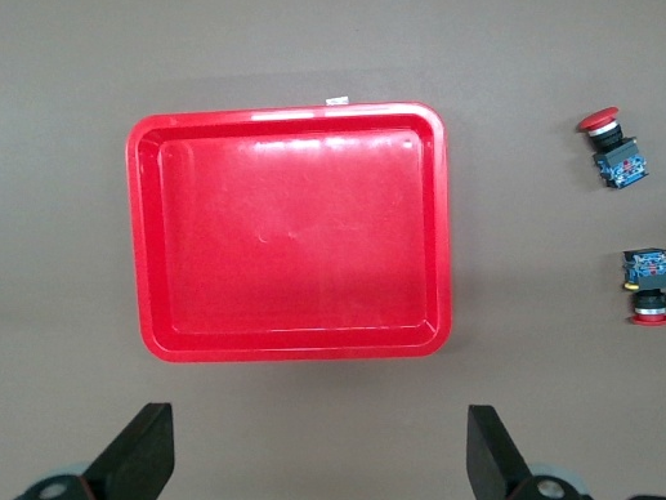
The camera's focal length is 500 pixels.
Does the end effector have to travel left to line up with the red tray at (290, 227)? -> yes
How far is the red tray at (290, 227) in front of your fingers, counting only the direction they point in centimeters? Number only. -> 38
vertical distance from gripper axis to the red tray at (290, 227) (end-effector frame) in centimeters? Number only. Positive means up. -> 3
